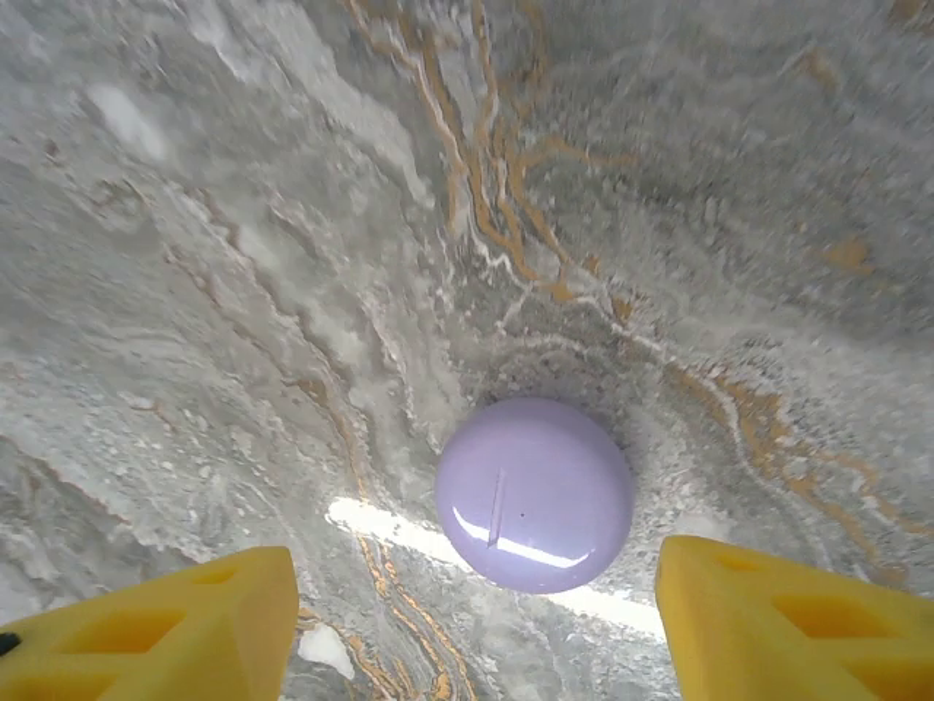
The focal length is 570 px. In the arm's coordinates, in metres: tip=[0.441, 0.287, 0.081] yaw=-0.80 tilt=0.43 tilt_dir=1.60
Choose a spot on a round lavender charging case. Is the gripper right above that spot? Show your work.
Round lavender charging case: at (536, 494)
Where the gripper would land: (532, 474)
Error right in the picture ≈ 0.001 m
Error up in the picture ≈ -0.004 m
Picture right, in the arm's axes = (cos(yaw), sin(yaw)) = (cos(-0.80), sin(-0.80)) = (0.697, -0.717)
Picture up, in the arm's axes = (-sin(yaw), cos(yaw)) = (0.717, 0.697)
Move = error right × picture right + error up × picture up = 0.001 × (0.697, -0.717) + (-0.004) × (0.717, 0.697) = (-0.002, -0.004) m
New position = tip + move = (0.441, 0.287) + (-0.002, -0.004) = (0.439, 0.283) m
Distance to move = √((-0.002)² + (-0.004)²) = 0.004 m
Lined up (within 0.02 m)? 0.004 < 0.02, so yes
